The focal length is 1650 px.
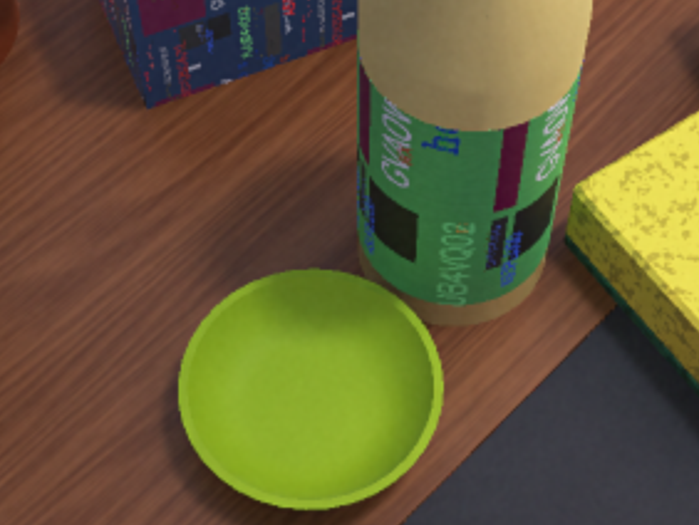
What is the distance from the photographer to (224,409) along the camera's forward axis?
549 mm

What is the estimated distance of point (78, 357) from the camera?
566mm

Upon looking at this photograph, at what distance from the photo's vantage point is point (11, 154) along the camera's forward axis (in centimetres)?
60.8

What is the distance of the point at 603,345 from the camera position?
57.1cm

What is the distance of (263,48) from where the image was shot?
2.019ft

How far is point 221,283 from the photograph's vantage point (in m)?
0.58
